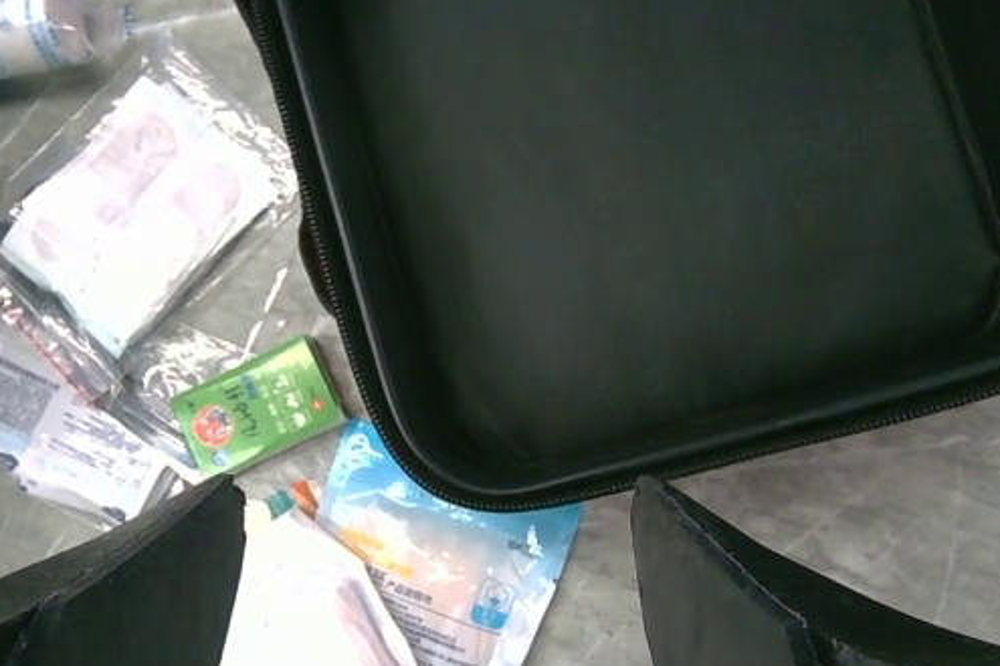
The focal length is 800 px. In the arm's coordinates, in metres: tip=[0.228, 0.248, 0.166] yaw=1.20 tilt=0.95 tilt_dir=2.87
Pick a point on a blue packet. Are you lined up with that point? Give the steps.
Blue packet: at (463, 578)
Going straight down, the gripper lands at: (482, 481)
Gap right in the image: about -0.017 m
Gap up in the image: about -0.039 m
Image right, in the arm's axes = (cos(yaw), sin(yaw)) = (cos(1.20), sin(1.20)) = (0.362, 0.932)
Image up, in the arm's axes = (-sin(yaw), cos(yaw)) = (-0.932, 0.362)
Move = gap right * image right + gap up * image up = -0.017 * (0.362, 0.932) + (-0.039) * (-0.932, 0.362) = (0.030, -0.030) m
Target = tip + move = (0.228, 0.248) + (0.030, -0.030) = (0.258, 0.218) m
Distance to move = sqrt(0.030^2 + (-0.030)^2) = 0.042 m
Lined up (within 0.02 m)? 0.042 >= 0.02, so no
